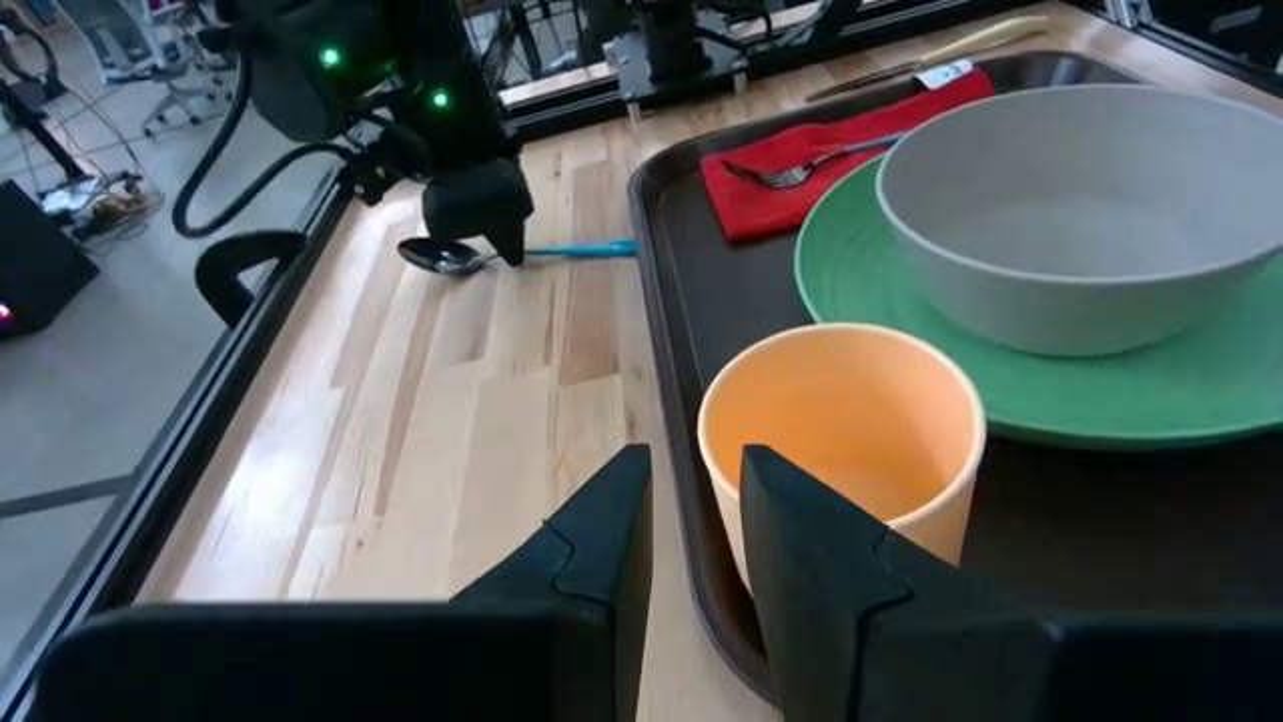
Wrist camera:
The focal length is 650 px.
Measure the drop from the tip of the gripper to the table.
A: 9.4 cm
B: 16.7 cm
B
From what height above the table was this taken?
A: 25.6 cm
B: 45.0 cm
A
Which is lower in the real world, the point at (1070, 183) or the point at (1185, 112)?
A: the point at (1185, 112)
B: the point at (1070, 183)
B
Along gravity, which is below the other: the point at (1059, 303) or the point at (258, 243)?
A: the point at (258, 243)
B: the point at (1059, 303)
A
